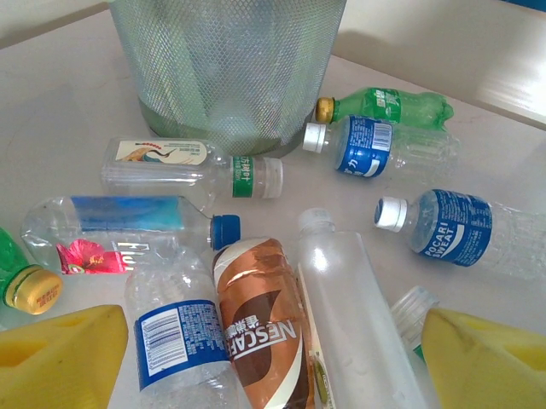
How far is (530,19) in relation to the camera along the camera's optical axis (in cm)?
43.7

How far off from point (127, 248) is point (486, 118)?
0.511 metres

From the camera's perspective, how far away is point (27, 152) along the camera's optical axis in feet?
1.198

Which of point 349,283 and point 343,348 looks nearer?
point 343,348

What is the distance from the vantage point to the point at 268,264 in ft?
0.766

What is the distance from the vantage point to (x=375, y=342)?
0.695 feet

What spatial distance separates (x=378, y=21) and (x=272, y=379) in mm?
544

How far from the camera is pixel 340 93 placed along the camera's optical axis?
497mm

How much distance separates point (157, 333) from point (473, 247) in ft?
0.837

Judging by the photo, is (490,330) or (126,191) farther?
(126,191)

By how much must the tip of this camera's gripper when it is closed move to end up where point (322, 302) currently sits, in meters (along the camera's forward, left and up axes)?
(0.137, -0.034, -0.034)

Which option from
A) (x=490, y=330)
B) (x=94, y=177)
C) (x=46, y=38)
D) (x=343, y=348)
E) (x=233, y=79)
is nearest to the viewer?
(x=490, y=330)

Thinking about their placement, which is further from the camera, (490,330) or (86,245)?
(86,245)

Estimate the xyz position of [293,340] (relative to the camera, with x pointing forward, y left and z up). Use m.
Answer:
(0.210, -0.014, -0.085)

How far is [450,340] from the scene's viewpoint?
8.2 cm

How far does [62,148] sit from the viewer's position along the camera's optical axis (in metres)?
0.373

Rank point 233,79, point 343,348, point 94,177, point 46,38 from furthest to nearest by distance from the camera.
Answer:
point 46,38
point 94,177
point 233,79
point 343,348

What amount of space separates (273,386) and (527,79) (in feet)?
1.787

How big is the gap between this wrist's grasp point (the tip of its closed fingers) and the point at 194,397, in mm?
127

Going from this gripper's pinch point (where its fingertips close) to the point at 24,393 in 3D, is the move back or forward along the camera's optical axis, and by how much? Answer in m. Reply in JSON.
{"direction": "back", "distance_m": 0.036}

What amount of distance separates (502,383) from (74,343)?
87 millimetres

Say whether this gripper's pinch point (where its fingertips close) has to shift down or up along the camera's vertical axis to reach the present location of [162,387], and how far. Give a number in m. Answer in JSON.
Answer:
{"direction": "down", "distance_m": 0.070}

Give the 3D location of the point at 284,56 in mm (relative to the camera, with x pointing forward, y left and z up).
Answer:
(283, -11, 125)

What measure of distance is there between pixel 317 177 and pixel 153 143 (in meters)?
0.178

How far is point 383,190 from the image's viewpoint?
1.230 ft

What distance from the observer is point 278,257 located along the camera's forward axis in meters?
0.242

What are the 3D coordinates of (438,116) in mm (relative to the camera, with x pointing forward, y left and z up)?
(394, -197, 104)
